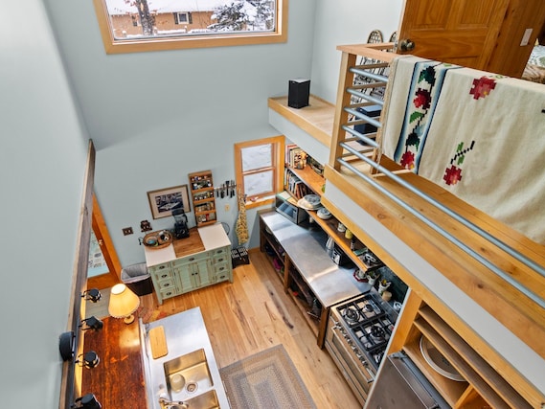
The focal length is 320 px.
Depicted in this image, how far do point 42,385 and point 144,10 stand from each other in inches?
131

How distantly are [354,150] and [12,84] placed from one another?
1.82 metres

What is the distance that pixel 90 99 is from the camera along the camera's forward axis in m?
3.21

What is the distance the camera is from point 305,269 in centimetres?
390

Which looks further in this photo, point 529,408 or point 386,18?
point 386,18

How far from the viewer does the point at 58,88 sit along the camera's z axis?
2410mm

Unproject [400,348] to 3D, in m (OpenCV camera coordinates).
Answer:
(0.98, 1.10, 2.46)

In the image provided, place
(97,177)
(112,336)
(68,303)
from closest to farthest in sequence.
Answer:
(68,303), (112,336), (97,177)

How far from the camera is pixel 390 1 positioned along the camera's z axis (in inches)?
107

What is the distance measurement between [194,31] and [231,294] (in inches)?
133

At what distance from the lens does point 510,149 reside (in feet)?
3.82

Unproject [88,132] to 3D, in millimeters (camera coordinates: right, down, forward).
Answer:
(-1955, -762, 3348)

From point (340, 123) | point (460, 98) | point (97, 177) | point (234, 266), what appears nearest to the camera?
point (460, 98)

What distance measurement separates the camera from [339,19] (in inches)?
133

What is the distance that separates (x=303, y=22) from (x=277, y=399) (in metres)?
4.24

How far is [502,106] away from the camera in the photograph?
1147 millimetres

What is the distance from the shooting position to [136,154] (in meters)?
3.71

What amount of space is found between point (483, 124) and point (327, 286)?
2.72 metres

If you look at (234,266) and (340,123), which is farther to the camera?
(234,266)

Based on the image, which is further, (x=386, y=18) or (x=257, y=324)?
(x=257, y=324)

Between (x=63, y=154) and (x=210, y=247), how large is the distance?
2421 millimetres

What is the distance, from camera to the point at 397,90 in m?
1.59

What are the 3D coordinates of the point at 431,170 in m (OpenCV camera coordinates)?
(0.76, -0.16, 1.53)
